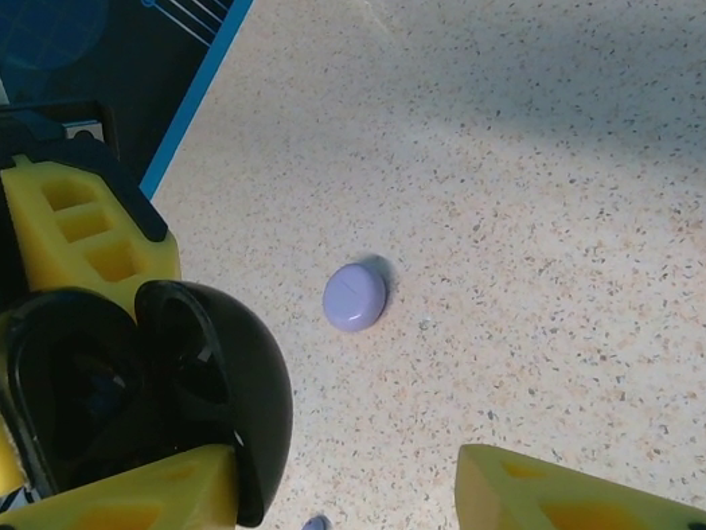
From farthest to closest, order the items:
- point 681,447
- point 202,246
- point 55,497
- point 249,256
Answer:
point 202,246 → point 249,256 → point 681,447 → point 55,497

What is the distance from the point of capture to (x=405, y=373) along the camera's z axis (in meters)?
0.34

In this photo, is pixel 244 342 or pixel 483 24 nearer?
pixel 244 342

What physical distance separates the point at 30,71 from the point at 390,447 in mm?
596

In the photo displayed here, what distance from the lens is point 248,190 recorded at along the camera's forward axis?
0.53 meters

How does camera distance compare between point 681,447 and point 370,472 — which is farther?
point 370,472

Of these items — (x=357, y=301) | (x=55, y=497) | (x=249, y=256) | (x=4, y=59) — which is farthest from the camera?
(x=4, y=59)

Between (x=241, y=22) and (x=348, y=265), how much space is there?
1.526ft

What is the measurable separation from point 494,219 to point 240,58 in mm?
440

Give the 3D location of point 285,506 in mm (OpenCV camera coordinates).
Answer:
(-47, 168, 361)

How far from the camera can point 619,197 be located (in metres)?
0.29

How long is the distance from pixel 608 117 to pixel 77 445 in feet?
1.06

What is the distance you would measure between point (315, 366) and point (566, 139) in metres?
0.23

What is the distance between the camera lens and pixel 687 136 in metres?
0.28

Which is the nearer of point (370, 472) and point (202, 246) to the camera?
point (370, 472)

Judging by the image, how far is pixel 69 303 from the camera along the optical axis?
85mm

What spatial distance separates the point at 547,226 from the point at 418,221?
0.305 feet

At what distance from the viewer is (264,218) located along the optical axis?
0.49 meters

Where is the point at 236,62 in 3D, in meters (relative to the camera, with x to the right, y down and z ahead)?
(-0.143, -0.247, 0.641)

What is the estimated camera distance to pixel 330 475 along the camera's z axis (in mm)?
347

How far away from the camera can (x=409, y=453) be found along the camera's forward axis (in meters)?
0.32

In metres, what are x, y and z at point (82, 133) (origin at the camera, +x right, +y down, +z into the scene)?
(-0.080, -0.039, 0.152)

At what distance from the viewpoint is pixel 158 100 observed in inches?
27.82
